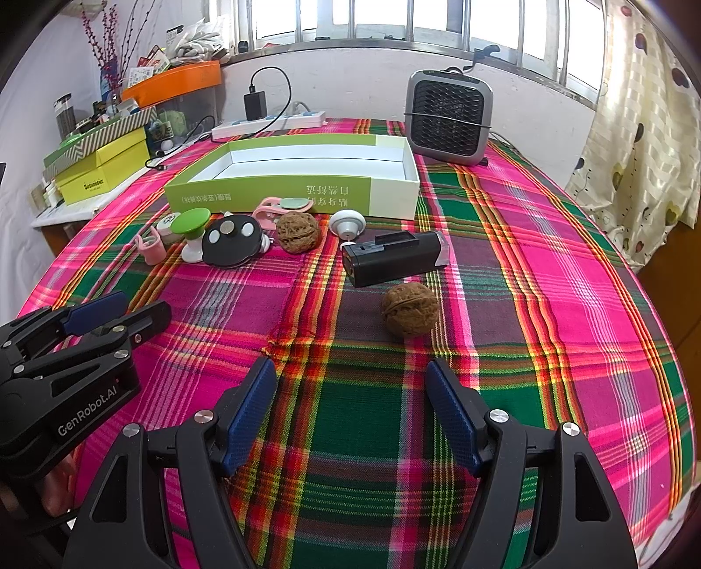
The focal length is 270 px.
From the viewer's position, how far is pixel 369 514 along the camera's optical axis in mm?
78

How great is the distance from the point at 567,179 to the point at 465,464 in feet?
2.769

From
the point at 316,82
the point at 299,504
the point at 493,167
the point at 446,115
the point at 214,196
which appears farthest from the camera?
the point at 316,82

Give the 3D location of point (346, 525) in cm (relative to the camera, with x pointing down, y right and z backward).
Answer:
(8.8, -0.1, -7.5)

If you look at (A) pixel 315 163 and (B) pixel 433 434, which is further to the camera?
(A) pixel 315 163

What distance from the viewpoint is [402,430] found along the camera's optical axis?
0.103 m

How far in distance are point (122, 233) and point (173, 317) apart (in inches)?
7.45

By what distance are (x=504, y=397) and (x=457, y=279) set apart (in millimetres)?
83

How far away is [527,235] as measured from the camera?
20.7 cm

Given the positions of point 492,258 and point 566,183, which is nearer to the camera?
point 492,258

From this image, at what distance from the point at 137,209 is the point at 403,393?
37.0cm

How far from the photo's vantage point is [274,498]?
8.2 centimetres

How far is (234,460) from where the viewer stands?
0.064 metres

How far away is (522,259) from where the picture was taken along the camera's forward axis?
18.3 centimetres

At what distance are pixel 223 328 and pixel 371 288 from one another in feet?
0.293

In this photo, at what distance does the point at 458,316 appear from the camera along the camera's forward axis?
0.480ft

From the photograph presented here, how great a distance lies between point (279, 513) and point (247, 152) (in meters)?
0.381

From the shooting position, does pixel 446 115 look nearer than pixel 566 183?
Yes

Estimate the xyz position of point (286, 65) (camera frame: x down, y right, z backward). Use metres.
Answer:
(-0.585, -0.158, -0.492)

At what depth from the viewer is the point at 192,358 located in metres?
0.126

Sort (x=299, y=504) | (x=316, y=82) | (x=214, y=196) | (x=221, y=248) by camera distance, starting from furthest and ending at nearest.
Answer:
(x=316, y=82)
(x=214, y=196)
(x=221, y=248)
(x=299, y=504)

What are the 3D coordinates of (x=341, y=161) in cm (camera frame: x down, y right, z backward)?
(-16.2, -0.8, -30.3)

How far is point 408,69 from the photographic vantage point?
0.461m
